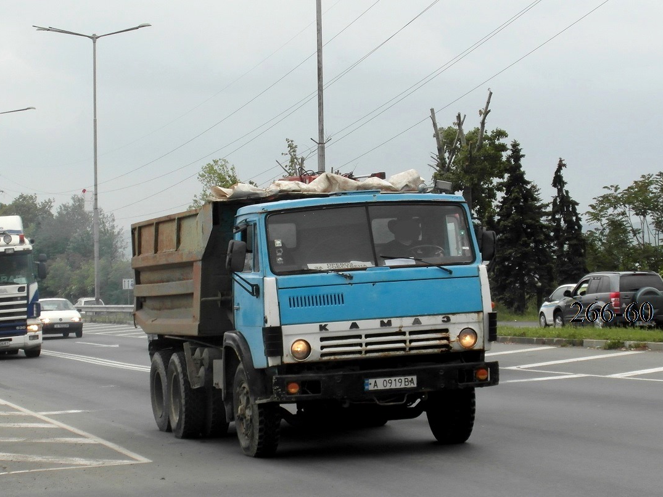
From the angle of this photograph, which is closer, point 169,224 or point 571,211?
point 169,224

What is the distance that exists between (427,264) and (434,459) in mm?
1670

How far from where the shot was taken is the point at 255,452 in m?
8.69

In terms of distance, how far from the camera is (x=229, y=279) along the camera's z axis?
31.6 feet

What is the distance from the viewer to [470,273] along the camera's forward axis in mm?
8376

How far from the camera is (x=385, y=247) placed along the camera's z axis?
27.6 ft

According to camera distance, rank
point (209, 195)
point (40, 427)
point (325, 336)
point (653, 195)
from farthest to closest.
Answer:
point (653, 195)
point (40, 427)
point (209, 195)
point (325, 336)

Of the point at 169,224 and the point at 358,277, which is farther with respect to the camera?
the point at 169,224

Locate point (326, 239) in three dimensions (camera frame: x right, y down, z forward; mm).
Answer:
(-42, -76, 8352)

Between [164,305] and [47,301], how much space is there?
27.7 m

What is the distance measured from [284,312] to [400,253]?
46.0 inches

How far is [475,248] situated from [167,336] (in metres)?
4.29

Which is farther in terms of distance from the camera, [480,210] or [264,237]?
[480,210]

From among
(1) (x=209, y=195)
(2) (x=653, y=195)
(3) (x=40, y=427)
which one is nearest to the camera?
(1) (x=209, y=195)

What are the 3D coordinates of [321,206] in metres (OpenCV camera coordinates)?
(-0.09, -0.36, 8.46)

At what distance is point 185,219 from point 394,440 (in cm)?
318

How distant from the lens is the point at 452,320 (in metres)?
8.27

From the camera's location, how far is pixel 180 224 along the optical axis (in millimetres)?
10608

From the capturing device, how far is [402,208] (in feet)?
28.0

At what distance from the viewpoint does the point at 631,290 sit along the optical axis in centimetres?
2612

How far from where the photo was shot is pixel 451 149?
2143 inches

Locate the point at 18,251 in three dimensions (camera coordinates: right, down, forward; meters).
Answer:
(-7.76, 0.07, 24.32)

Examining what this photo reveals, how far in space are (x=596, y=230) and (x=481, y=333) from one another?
51.9 m
